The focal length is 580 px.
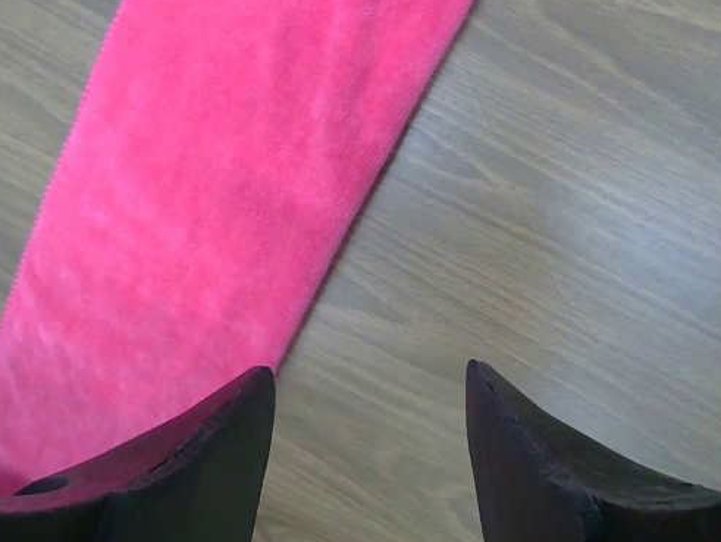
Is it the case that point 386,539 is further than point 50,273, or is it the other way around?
point 50,273

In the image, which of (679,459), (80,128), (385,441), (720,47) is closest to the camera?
(720,47)

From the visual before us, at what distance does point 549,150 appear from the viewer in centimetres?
23.9

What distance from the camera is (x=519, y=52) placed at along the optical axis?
0.237 metres

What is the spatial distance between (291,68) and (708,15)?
0.551 feet

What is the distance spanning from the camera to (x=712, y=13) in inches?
8.53

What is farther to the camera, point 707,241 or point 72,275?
point 72,275

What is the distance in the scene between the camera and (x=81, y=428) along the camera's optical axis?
32.3 cm

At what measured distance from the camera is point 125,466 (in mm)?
84

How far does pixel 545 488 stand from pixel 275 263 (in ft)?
0.706

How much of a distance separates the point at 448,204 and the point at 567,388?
0.096 metres

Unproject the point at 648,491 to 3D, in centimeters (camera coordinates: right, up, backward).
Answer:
(3.4, -2.6, -6.6)

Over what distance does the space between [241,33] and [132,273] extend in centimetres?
12.7

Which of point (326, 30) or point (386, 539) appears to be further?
point (386, 539)

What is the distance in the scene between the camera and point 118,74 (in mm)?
287

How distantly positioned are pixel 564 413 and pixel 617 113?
128 millimetres

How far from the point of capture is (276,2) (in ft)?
0.849

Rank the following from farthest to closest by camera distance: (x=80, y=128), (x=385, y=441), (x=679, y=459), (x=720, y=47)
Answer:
(x=80, y=128)
(x=385, y=441)
(x=679, y=459)
(x=720, y=47)

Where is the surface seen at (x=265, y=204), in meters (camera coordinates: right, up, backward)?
(-0.044, 0.030, -0.272)

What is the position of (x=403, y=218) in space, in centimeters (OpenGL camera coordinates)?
(1.9, 2.3, -25.9)

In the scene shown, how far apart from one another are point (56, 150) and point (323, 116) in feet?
0.479

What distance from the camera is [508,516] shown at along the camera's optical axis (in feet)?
0.302

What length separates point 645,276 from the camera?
0.234 metres
